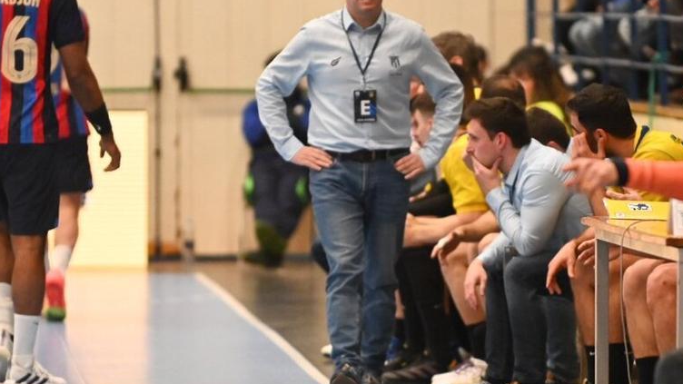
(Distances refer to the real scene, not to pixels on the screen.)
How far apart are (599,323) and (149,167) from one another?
15.0m

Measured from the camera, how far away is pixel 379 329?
13.6 m

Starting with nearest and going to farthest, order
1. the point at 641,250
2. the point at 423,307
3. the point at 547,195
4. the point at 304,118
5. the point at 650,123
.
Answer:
the point at 641,250 → the point at 547,195 → the point at 423,307 → the point at 650,123 → the point at 304,118

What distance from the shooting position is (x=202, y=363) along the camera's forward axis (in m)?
15.7

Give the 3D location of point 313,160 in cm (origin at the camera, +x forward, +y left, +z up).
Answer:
(1333, 10, 11)

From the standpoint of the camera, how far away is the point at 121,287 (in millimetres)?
21381

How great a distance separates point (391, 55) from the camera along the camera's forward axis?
13.6 meters

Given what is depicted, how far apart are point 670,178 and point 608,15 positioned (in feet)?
44.1

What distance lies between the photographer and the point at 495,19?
87.2ft

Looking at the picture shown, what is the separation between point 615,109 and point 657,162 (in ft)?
10.8

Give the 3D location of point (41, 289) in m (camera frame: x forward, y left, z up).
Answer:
(13.77, 1.10, -0.36)

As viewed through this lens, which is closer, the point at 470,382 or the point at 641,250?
the point at 641,250

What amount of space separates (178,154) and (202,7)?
3.36ft

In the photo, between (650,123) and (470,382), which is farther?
(650,123)

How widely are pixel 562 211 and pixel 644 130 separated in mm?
846

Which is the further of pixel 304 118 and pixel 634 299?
pixel 304 118

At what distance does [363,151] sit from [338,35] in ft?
1.52

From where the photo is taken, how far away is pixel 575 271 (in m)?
11.7

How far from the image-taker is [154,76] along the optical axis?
2571cm

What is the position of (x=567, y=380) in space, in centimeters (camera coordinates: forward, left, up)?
(1317, -79, -66)

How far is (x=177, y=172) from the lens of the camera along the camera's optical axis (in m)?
25.9

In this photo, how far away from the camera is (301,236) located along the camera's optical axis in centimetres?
2530

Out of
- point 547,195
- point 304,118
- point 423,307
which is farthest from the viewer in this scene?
point 304,118
